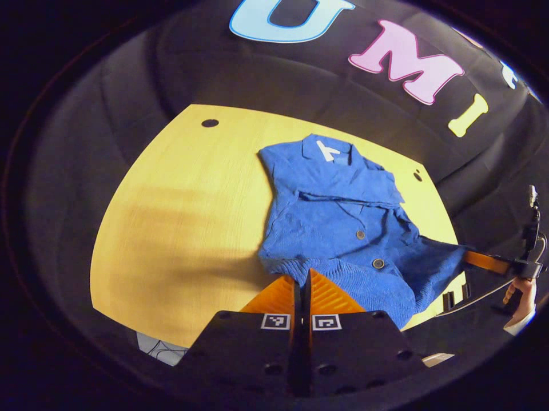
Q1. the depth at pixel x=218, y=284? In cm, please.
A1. 27.8cm

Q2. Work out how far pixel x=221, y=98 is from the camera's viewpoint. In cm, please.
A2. 51.9cm

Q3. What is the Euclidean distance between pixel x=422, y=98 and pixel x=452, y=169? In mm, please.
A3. 614mm

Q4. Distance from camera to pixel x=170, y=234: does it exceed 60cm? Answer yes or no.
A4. no

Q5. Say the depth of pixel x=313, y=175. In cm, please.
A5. 45.1cm

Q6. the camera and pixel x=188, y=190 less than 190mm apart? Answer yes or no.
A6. no

